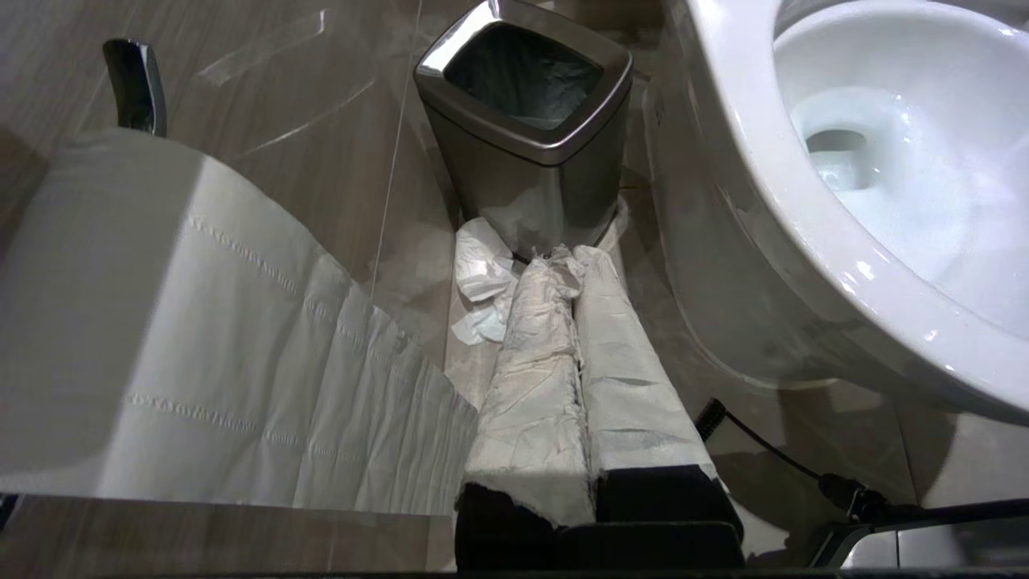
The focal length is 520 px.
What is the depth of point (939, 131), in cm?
51.8
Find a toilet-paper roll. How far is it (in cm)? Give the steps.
Position in the image: (215, 380)
Edge pixels: (230, 502), (247, 181)
Size in pixels = √((247 - 230)² + (502 - 181)²) = 321 px
Real size ≈ 10.3 cm
Distance from the camera = focal length · real size / size in pixels = 520 · 10.3 / 321 = 16.7 cm
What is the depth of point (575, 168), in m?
0.58
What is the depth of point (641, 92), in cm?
95.0
